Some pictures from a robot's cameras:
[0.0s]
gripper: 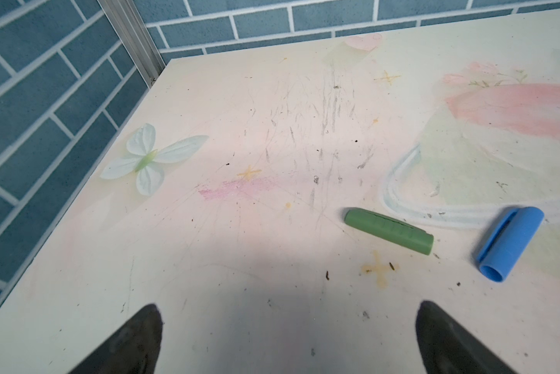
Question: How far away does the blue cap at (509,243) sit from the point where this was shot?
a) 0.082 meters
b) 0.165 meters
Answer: b

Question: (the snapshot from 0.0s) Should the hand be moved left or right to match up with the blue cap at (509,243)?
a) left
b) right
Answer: b

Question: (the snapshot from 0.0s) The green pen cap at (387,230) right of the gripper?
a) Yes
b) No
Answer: a

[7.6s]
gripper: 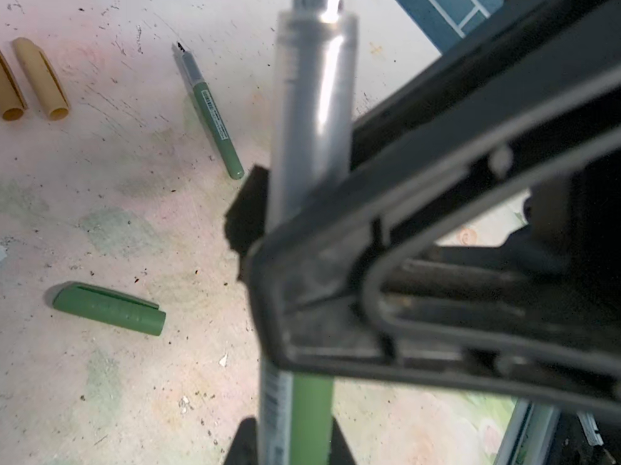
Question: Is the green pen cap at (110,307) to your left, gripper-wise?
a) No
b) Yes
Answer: b

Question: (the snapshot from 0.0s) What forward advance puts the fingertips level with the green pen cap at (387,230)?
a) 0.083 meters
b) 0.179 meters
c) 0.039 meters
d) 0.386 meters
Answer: a

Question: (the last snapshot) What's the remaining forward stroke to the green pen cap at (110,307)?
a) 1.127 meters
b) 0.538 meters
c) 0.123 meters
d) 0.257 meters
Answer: c

